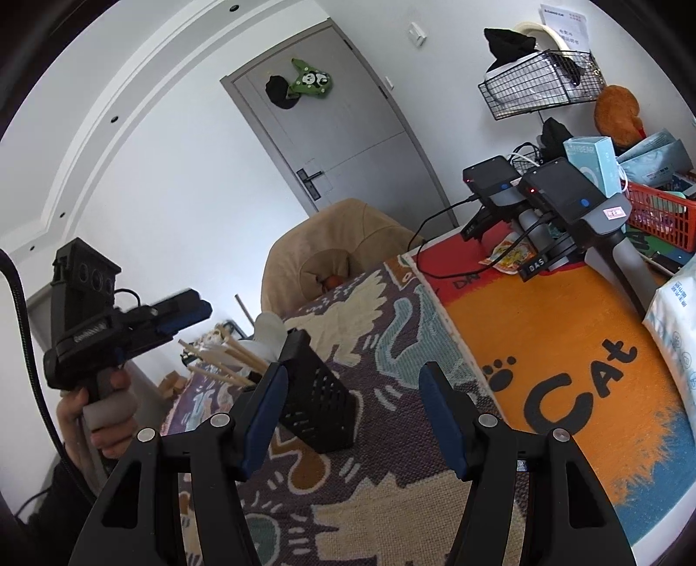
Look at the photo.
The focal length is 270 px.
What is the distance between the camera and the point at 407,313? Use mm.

approximately 400 millimetres

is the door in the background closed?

yes, it's shut

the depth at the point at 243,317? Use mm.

approximately 2079 millimetres

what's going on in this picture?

a tilted wide-angle view of a table covered with patterned cloth and an orange cat mat, with a black basket of utensils, a hand holding a gripper device on the left, more devices on the right, and a tan chair and grey door behind.

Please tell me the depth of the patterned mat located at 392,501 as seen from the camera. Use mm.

approximately 179 millimetres

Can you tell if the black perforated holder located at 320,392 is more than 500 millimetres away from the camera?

no

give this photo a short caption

handheld grippers around a cluttered, colorful table

